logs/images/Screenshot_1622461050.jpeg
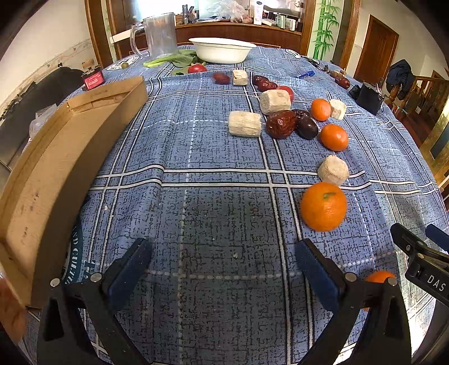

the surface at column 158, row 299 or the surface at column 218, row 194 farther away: The surface at column 218, row 194.
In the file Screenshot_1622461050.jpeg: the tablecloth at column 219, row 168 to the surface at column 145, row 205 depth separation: 2.3 cm.
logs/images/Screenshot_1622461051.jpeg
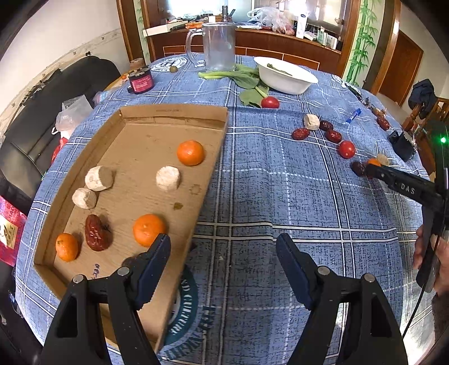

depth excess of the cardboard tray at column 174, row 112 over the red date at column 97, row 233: 10.0 cm.
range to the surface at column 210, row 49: 31.3 cm.
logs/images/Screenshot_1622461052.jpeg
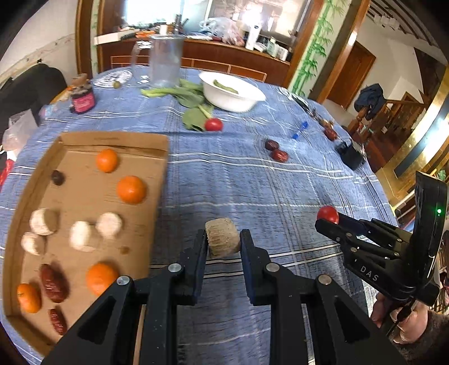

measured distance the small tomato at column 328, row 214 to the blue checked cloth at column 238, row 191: 12.2 cm.
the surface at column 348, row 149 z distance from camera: 33.9 cm.
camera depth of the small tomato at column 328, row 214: 18.0 cm.
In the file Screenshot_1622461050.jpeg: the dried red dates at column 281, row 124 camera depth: 15.5 cm.
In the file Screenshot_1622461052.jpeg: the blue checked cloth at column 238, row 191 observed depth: 23.1 cm.
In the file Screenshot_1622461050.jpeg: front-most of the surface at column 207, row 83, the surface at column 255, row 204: The surface at column 255, row 204.
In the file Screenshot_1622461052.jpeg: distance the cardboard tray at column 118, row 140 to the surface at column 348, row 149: 48.1 cm.
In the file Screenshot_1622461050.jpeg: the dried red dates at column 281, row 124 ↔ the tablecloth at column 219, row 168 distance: 7.6 cm.
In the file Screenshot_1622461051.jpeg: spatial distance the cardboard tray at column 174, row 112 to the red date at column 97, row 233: 20.2 cm.
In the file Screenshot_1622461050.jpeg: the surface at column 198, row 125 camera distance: 18.0 cm.
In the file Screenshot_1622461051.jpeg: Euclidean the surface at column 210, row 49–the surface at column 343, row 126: 34.5 cm.
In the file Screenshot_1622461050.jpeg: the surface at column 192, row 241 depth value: 11.3 cm.
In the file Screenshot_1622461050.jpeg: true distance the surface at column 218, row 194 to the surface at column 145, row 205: 5.9 cm.
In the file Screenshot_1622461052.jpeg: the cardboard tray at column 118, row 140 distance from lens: 20.3 cm.
